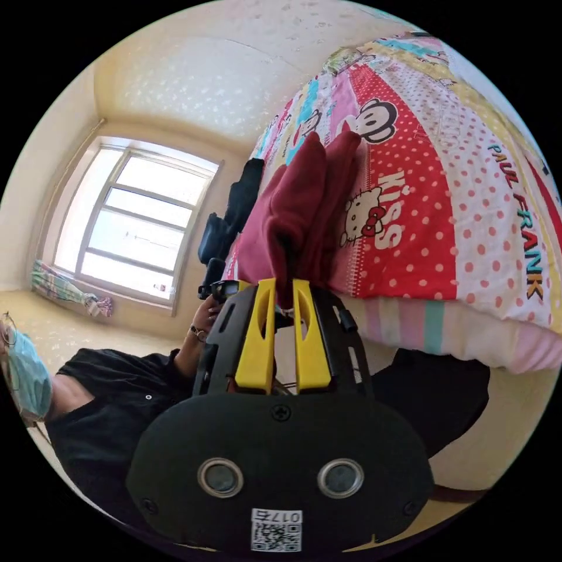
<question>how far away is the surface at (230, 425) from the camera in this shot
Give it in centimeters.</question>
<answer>Around 4.0 centimeters.</answer>
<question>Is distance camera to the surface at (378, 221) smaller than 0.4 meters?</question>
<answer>Yes</answer>
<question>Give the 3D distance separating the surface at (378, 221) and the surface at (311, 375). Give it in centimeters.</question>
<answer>Best guess: 17.5 centimeters.</answer>
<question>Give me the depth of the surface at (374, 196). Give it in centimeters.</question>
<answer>Looks like 16.6 centimeters.</answer>
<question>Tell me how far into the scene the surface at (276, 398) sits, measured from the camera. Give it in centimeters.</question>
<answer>I'd estimate 4.8 centimeters.</answer>
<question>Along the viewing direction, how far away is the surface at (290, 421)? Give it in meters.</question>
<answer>Depth: 0.042 meters.</answer>
